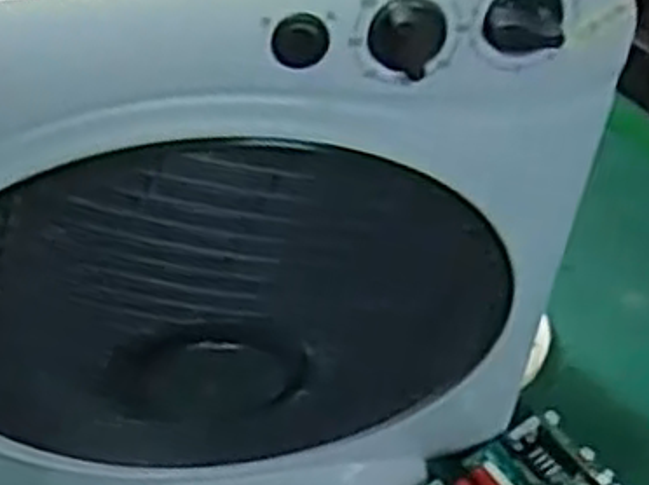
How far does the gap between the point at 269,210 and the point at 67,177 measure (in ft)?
0.291

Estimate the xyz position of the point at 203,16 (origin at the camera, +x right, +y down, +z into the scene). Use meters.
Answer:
(-0.045, -0.083, 0.415)

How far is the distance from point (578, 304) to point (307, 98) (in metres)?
0.462

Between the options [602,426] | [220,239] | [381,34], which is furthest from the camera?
[602,426]

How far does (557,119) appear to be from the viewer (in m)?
0.478

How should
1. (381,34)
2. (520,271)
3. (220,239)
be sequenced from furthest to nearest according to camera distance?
(520,271) > (220,239) > (381,34)

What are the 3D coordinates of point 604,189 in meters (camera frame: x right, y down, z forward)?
(0.235, -0.043, 0.935)

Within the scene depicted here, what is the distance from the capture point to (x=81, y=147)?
17.79 inches

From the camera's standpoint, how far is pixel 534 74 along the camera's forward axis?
1.487 ft

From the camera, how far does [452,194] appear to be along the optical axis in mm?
500

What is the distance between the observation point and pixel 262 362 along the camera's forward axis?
0.565m

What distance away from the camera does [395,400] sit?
65.6cm

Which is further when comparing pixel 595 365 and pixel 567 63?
pixel 595 365

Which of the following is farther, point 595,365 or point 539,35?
point 595,365

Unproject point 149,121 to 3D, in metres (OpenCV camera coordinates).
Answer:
(-0.071, -0.049, 0.446)

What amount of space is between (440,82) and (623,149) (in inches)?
21.97

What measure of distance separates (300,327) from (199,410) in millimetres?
95

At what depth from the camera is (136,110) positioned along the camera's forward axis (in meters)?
0.441

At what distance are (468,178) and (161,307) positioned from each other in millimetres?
156

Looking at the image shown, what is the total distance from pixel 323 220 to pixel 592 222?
0.464 meters

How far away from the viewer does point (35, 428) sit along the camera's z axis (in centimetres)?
62.8

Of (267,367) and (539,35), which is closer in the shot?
(539,35)

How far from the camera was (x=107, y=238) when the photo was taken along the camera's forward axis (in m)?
0.489
